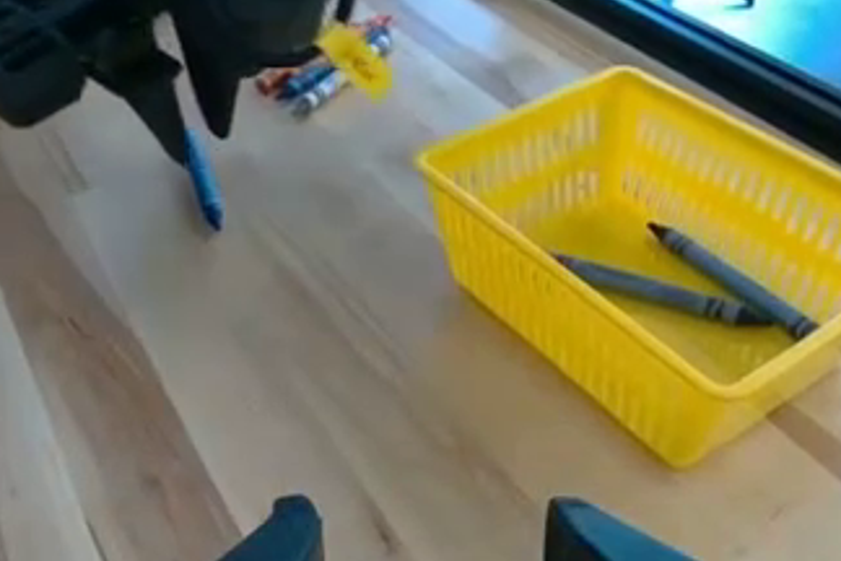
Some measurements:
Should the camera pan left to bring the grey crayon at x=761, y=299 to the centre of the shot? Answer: No
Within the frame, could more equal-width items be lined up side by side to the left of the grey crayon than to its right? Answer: Yes
